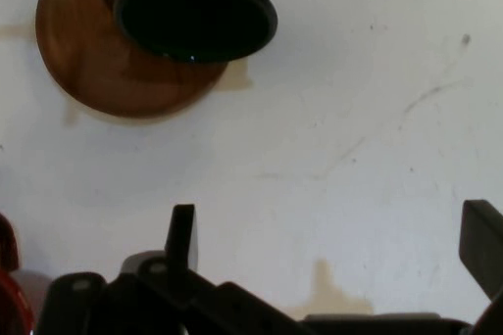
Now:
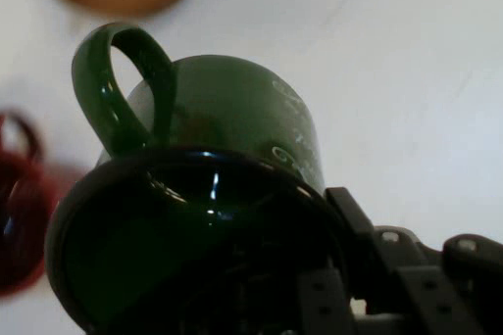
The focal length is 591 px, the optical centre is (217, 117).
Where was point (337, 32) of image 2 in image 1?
[365, 146]
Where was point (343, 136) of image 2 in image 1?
[362, 257]
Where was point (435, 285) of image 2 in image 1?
on the gripper
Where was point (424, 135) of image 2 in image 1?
[446, 268]
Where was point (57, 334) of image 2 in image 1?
out of view
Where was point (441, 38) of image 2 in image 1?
[471, 169]
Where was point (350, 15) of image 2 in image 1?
[380, 130]
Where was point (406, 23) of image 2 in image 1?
[436, 147]
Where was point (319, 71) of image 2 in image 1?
[342, 182]
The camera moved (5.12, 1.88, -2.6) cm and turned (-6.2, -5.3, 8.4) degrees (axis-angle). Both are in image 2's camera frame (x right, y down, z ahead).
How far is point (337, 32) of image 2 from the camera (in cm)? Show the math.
Match in image 1: (365, 146)
Lens distortion: small
With the camera's turn undone = (365, 146) rotated by (6.2, 5.3, -8.4) degrees = (423, 55)
Shift in x = 423 - 337 = 86 px
Pixels from centre = 423 - 217 = 206 px
Depth = (focal length · move right - pixels from centre · move ahead) / shift = (591 · 5.12 - 206 · (-2.6)) / 86 = (3025.92 - (-535.6)) / 86 = 3561.52 / 86 = 41.4 cm
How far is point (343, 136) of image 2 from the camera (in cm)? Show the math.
Match in image 1: (362, 257)
Lens distortion: small
With the camera's turn undone = (362, 257) rotated by (6.2, 5.3, -8.4) degrees = (433, 167)
Shift in x = 433 - 343 = 90 px
Pixels from centre = 433 - 217 = 216 px
Depth = (focal length · move right - pixels from centre · move ahead) / shift = (591 · 5.12 - 216 · (-2.6)) / 90 = (3025.92 - (-561.6)) / 90 = 3587.52 / 90 = 39.9 cm
